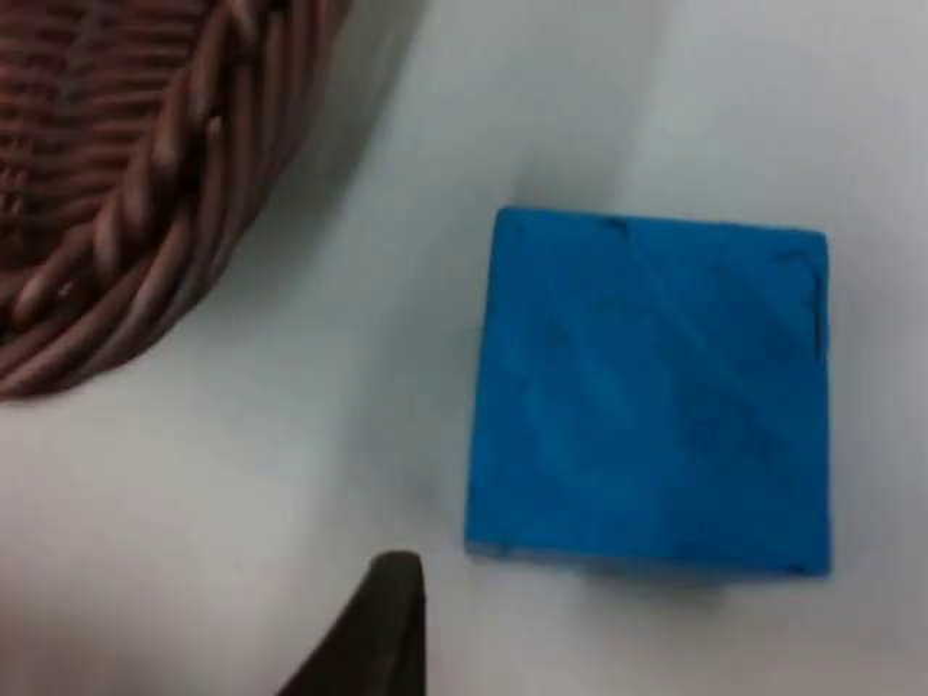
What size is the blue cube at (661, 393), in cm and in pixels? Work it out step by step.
Physical span ≈ 4.7 cm
Opposite edges: (478, 379), (827, 407)
Apparent span = sqrt((827 - 478)^2 + (407 - 379)^2) = 350 px
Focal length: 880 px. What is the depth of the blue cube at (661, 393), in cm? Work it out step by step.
Distance from the camera = focal length * physical span / apparent span = 880 * 4.7 / 350 = 11.8 cm
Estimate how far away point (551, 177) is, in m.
0.184
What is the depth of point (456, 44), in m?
0.192
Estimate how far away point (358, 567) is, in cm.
16.3
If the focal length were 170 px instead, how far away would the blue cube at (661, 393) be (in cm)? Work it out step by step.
Distance from the camera = focal length * physical span / apparent span = 170 * 4.7 / 350 = 2.3 cm
